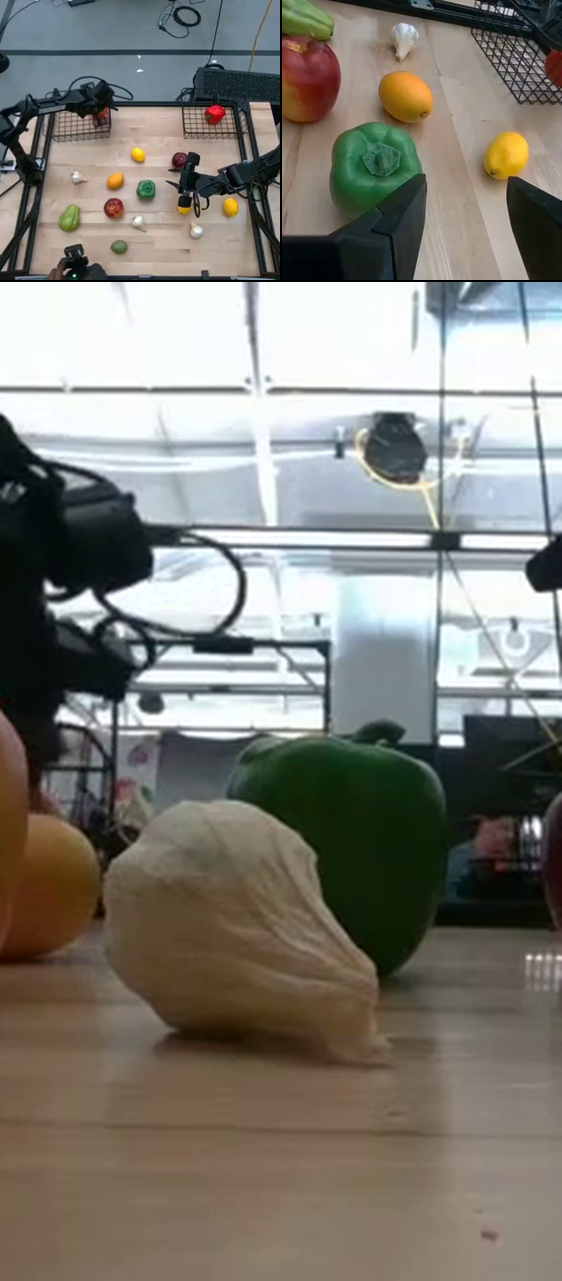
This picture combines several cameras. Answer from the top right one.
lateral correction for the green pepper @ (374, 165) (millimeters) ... 64 left
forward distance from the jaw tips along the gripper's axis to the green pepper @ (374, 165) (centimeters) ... 7.8
